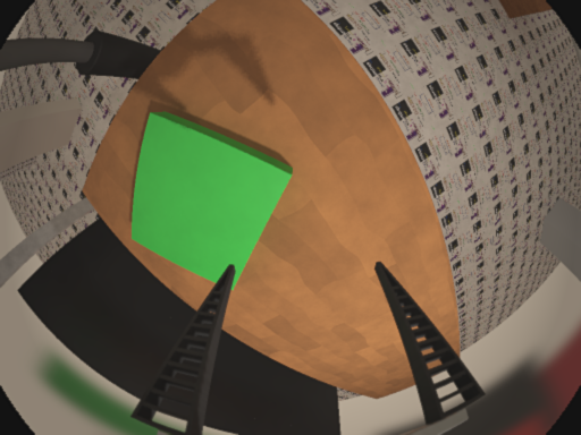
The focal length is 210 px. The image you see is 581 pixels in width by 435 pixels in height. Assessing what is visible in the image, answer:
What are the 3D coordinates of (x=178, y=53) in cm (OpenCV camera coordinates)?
(-15.9, -23.3, 20.1)

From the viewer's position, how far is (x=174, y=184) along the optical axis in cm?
25.0

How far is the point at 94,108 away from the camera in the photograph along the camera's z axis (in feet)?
2.84

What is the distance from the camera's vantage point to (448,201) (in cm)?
111.9

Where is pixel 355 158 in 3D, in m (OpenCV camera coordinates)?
(0.090, -0.082, 0.269)

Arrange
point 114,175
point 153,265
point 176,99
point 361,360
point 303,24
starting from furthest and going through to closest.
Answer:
point 361,360 > point 153,265 > point 114,175 > point 176,99 > point 303,24

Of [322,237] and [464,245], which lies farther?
[464,245]

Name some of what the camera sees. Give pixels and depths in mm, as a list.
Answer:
- box [202, 196]: 258 mm

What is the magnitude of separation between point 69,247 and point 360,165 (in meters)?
0.80

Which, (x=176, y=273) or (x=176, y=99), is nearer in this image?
(x=176, y=99)

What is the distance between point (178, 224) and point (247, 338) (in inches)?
14.41

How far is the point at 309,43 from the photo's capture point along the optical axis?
7.90 inches

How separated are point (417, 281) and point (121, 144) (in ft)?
2.05

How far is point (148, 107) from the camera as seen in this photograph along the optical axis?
0.773 feet

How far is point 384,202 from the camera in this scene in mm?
296

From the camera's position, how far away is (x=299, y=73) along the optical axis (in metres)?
0.22

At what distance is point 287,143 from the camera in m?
0.26

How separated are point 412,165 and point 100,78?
1815mm
